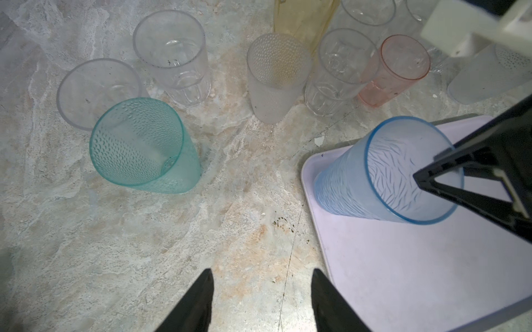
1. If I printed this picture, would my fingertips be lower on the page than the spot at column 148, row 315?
no
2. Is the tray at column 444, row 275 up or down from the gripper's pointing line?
down
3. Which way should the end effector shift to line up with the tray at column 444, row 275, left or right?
right
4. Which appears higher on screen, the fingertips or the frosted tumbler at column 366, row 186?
the frosted tumbler at column 366, row 186
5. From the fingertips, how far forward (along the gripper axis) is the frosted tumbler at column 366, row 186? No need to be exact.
approx. 6cm
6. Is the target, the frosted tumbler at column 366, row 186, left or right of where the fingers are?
right
